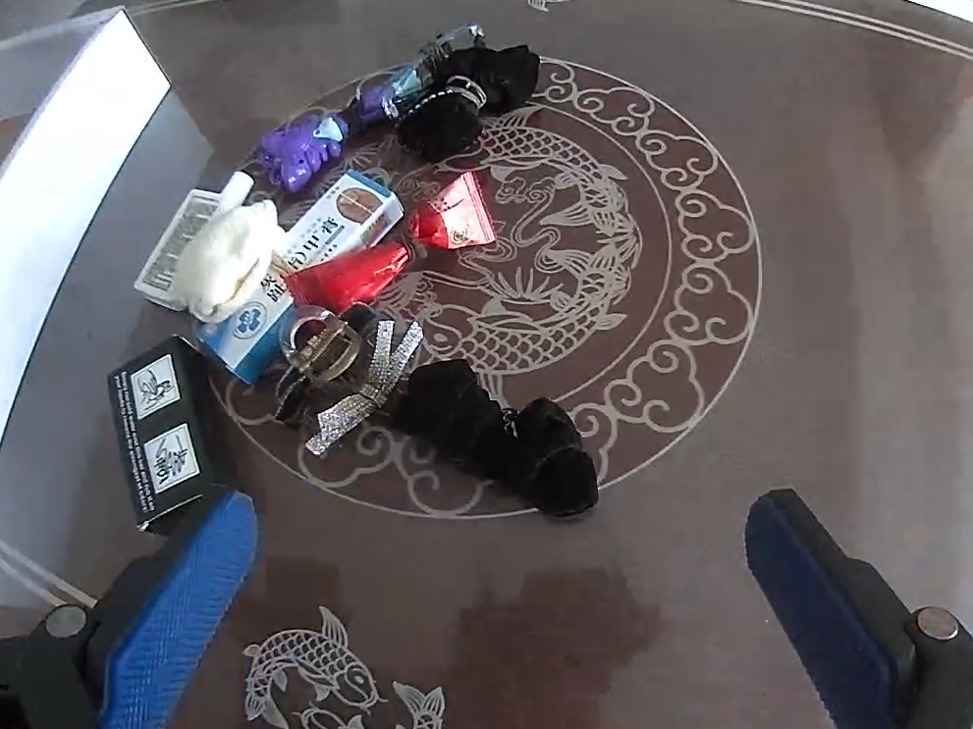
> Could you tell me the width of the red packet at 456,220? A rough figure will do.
Around 3 cm.
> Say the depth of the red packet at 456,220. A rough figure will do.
Around 34 cm.
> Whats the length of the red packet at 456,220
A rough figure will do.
Around 5 cm.
